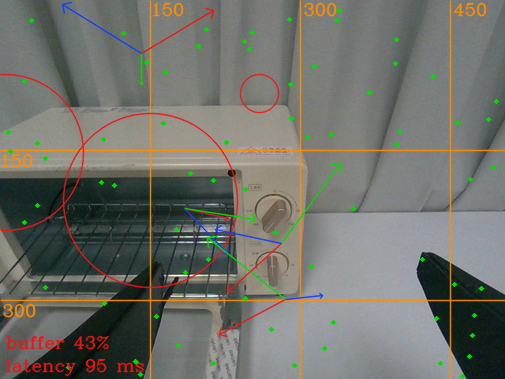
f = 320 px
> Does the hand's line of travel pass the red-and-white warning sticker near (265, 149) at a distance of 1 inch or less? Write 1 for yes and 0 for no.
0
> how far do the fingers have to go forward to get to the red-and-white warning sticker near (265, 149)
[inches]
8.7 inches
